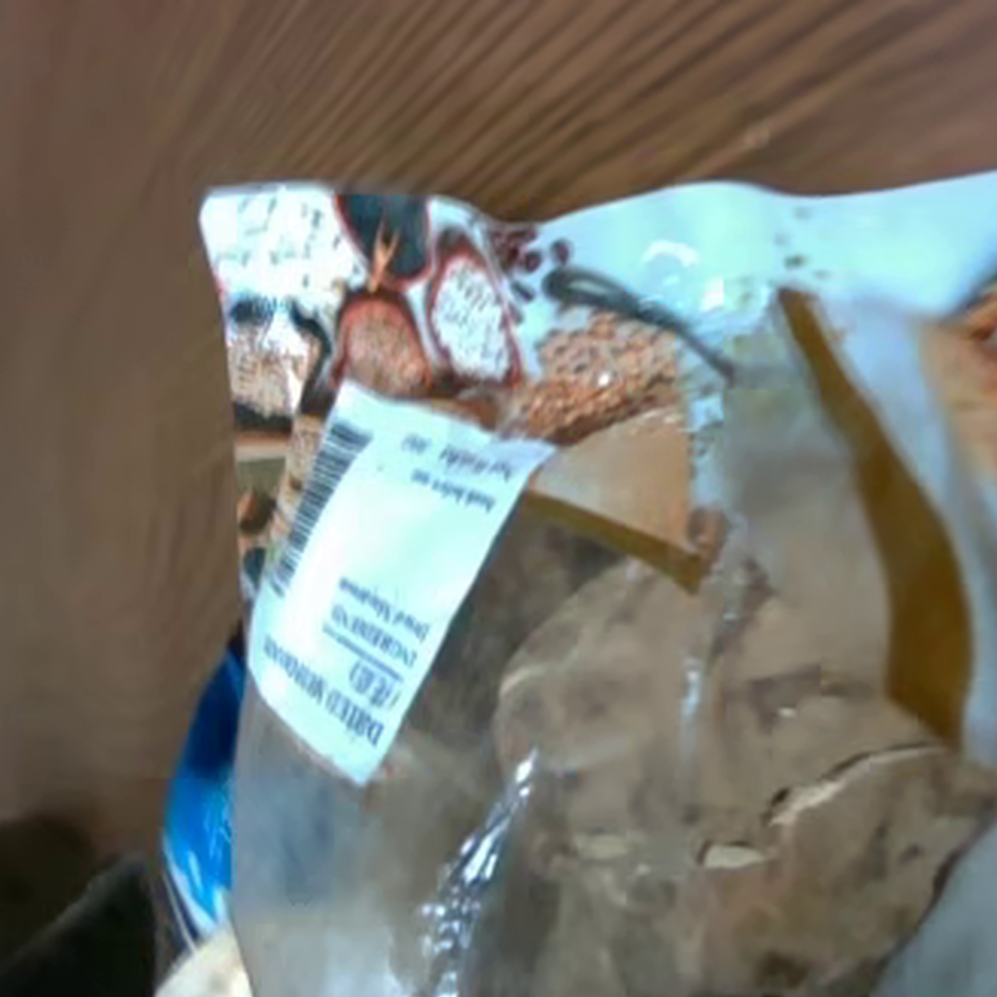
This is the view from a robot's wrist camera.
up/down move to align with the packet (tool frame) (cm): up 3
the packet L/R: right
